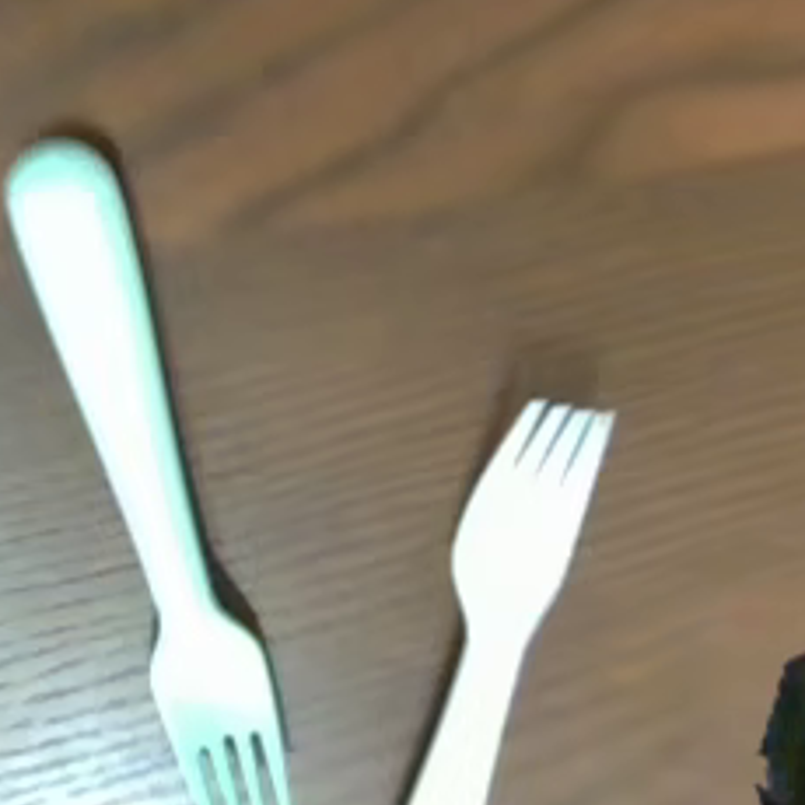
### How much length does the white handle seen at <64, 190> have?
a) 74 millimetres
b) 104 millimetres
b

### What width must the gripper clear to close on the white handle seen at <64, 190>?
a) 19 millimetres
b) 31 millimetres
a

